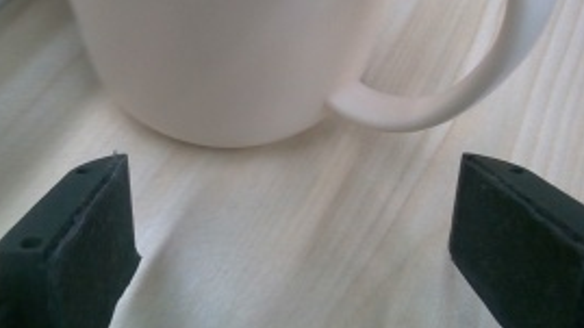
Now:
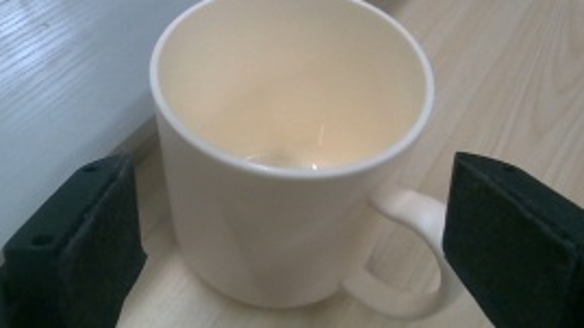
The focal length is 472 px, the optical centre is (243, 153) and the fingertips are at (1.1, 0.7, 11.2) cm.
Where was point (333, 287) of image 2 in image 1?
[315, 110]
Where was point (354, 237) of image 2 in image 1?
[357, 4]
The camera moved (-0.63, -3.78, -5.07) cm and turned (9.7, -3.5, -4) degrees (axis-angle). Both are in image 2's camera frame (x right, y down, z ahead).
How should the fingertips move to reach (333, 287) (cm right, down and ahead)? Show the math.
Same point in image 1: (315, 110)
Lens distortion: small
Without the rotation = (315, 110) rotated by (-9.7, 3.5, 4) degrees = (345, 196)
Parallax in y = 196 - 287 = -91 px
Pixels from centre = 196 - 153 = 43 px
Depth = (focal length × move down - pixels from centre × move ahead) / parallax = (472 × (-3.78) - 43 × (-5.07)) / (-91) = (-1784.16 - (-218.01)) / (-91) = -1566.15 / (-91) = 17.2 cm
Right of the camera = (x - centre x) × depth / focal length = (333 - 243) × 17.2 / 472 = 3.3 cm
Down from the camera = (y - centre y) × depth / focal length = (287 - 153) × 17.2 / 472 = 4.9 cm
From the fingertips = (right, down, depth) - fingertips = (3.3, 4.9, 17.2) - (1.1, 0.7, 11.2) = (2.2, 4.2, 6.0) cm
If I closed now, would that point be between the fingertips? no
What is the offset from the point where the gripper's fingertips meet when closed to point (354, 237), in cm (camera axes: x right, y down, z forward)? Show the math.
Same point in image 1: (357, 4)
Lens distortion: small
Without the rotation = (357, 4) rotated by (-9.7, 3.5, 4) degrees = (391, 95)
Parallax in y = 95 - 237 = -142 px
Pixels from centre = 95 - 153 = -58 px
Depth = (focal length × move down - pixels from centre × move ahead) / parallax = (472 × (-3.78) - (-58) × (-5.07)) / (-142) = (-1784.16 - 294.06) / (-142) = -2078.22 / (-142) = 14.6 cm
Right of the camera = (x - centre x) × depth / focal length = (354 - 243) × 14.6 / 472 = 3.4 cm
Down from the camera = (y - centre y) × depth / focal length = (237 - 153) × 14.6 / 472 = 2.6 cm
From the fingertips = (right, down, depth) - fingertips = (3.4, 2.6, 14.6) - (1.1, 0.7, 11.2) = (2.3, 1.9, 3.4) cm
If I closed now, would that point be between the fingertips? no
